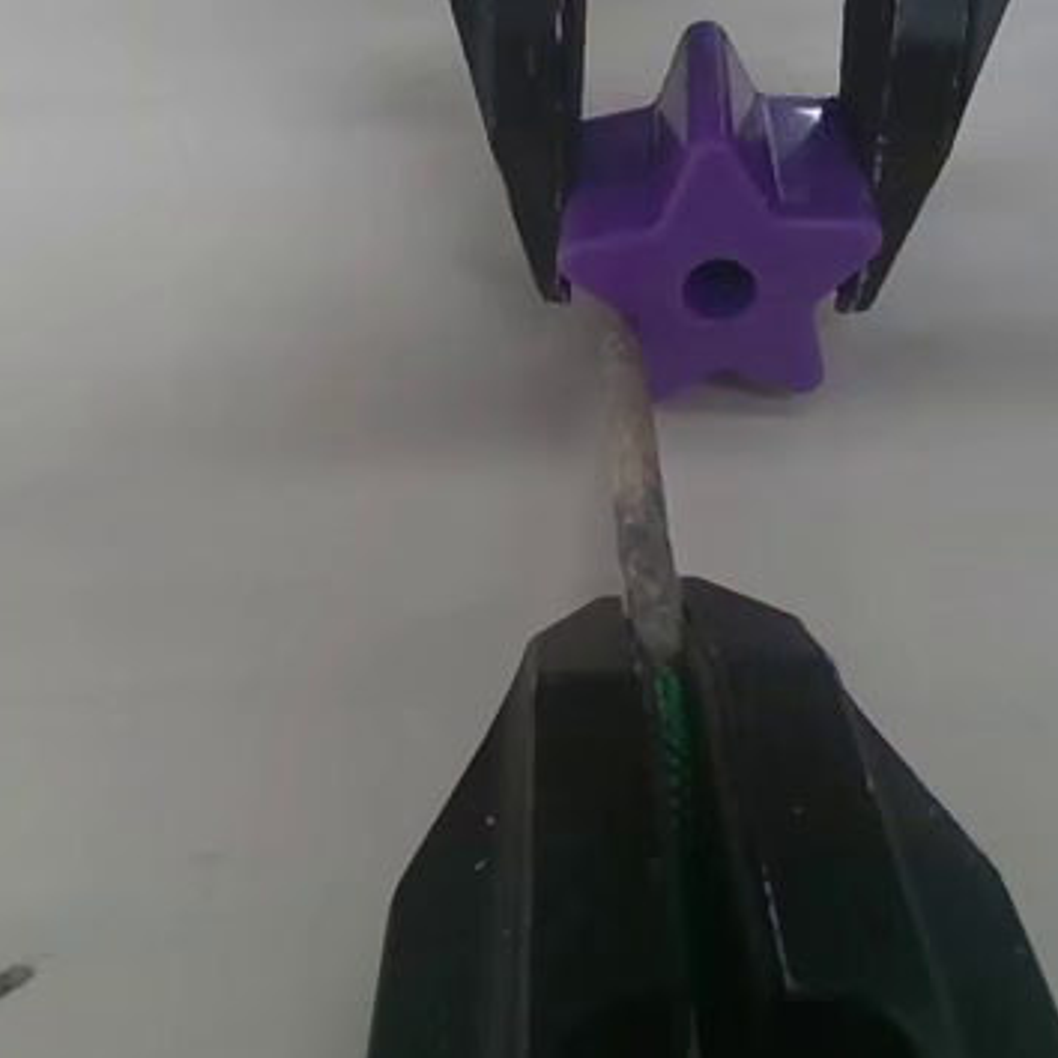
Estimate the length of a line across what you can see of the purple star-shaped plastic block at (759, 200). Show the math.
Real span ≈ 3.1 cm
Edge pixels: (628, 321), (842, 126)
Apparent span = sqrt((842 - 628)^2 + (321 - 126)^2) = 290 px
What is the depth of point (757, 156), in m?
0.115
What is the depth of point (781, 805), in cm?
6.6
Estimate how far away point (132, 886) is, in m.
0.097
